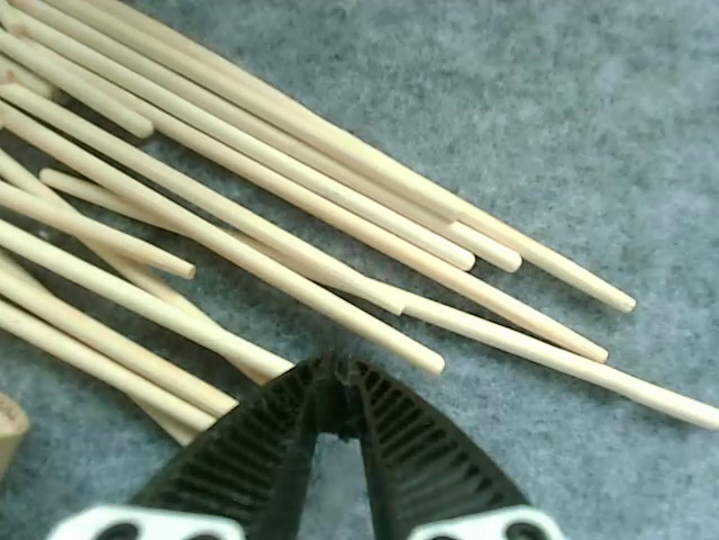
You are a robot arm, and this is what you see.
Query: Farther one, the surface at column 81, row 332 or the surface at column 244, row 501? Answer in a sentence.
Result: Of the surface at column 81, row 332 and the surface at column 244, row 501, the one with the larger depth is the surface at column 81, row 332.
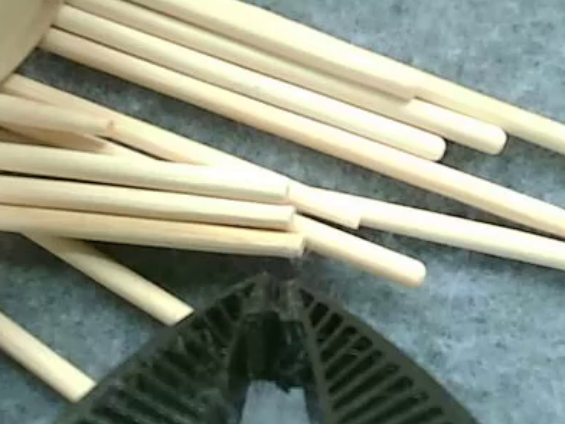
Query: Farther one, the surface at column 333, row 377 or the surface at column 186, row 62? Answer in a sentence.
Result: Of the surface at column 333, row 377 and the surface at column 186, row 62, the one with the larger depth is the surface at column 186, row 62.
